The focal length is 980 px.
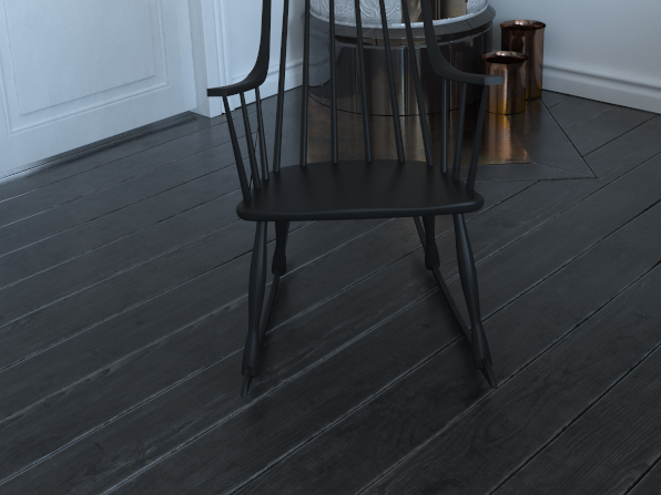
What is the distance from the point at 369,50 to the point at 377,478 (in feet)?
6.65

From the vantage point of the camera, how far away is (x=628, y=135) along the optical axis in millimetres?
3404

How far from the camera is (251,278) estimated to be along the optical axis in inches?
82.2

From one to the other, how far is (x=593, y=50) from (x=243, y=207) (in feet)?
7.01

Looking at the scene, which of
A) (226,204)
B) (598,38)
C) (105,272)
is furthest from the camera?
(598,38)

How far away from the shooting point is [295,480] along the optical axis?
1.90 m

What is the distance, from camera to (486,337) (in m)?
2.31

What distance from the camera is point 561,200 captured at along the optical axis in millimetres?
2951

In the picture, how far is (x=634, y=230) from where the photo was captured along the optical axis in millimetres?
2760

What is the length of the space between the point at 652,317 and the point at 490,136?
1219mm

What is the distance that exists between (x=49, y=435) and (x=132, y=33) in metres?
1.81

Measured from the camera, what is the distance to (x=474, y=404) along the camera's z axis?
6.85ft

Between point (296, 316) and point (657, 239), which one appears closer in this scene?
point (296, 316)

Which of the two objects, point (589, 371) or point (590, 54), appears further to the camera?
point (590, 54)

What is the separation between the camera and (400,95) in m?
3.62

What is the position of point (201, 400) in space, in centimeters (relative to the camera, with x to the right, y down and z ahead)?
(-27, 32, 212)

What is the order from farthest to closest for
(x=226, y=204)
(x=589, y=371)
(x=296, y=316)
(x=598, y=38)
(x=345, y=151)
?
1. (x=598, y=38)
2. (x=345, y=151)
3. (x=226, y=204)
4. (x=296, y=316)
5. (x=589, y=371)

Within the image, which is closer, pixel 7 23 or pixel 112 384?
pixel 112 384

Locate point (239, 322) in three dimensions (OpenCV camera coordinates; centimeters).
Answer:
(-22, 18, 240)

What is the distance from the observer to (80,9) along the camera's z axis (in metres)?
3.25

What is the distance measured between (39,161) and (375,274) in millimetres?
1437

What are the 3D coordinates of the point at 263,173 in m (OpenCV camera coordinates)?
(-0.16, -0.17, 2.28)

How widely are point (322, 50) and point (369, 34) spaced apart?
9.5 inches
